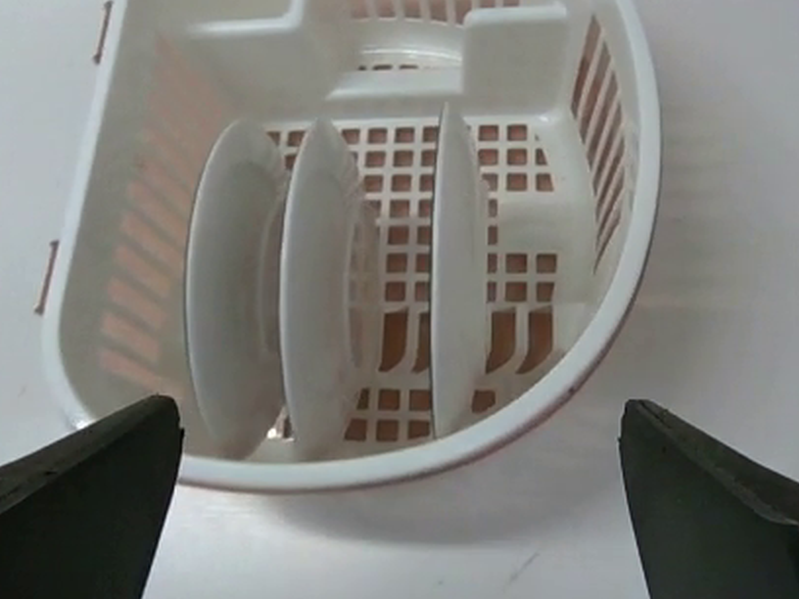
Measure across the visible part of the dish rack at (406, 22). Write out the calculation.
Actual size ≈ 32.4 cm
Edges: (93, 119), (647, 245)
Apparent size = √((647 − 93)² + (245 − 119)²) = 568 px
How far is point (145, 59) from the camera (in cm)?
49.5
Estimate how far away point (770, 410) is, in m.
0.515
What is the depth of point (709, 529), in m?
0.101
